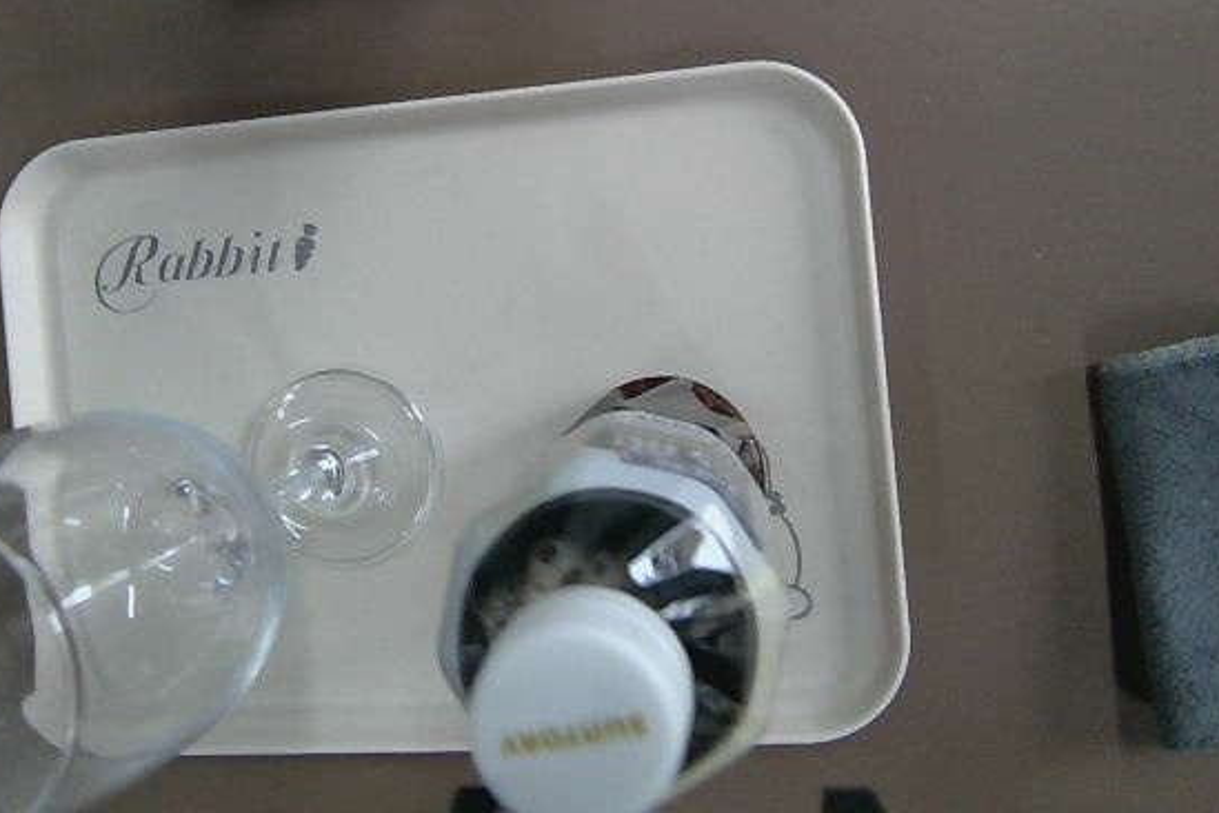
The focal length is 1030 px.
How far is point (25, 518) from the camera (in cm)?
18.2
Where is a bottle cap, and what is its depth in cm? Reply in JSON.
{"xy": [582, 691], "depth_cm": 14.8}
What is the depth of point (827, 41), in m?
0.341
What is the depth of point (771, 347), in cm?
34.4
